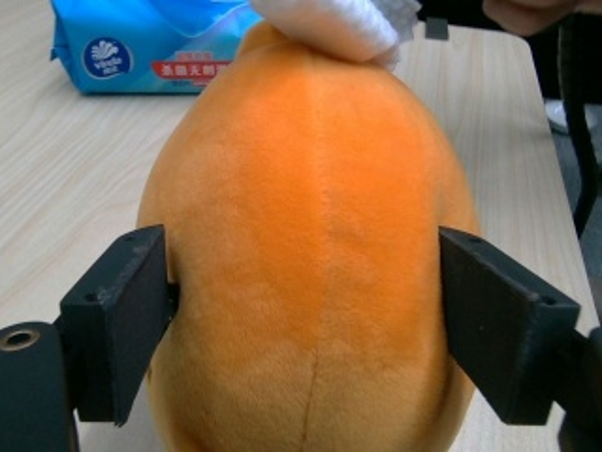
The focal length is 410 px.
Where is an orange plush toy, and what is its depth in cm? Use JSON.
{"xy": [307, 183], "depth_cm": 8.1}
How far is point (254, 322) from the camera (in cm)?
7.9
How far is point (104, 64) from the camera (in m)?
0.29
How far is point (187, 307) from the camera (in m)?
0.09
